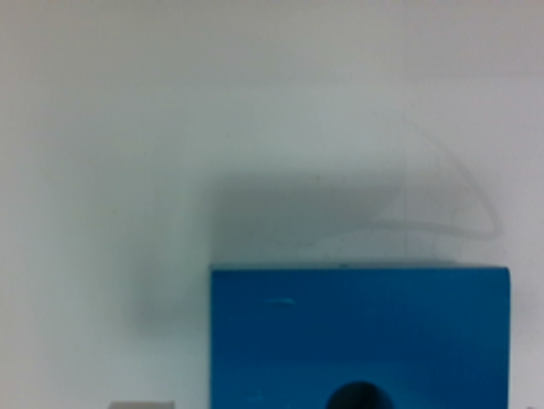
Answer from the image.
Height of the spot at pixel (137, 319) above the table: 0 millimeters
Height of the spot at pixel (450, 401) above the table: 28 millimeters
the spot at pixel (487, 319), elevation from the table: 28 millimeters
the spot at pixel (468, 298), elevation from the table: 28 millimeters
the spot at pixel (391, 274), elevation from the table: 28 millimeters
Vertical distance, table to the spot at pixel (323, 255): 0 millimeters
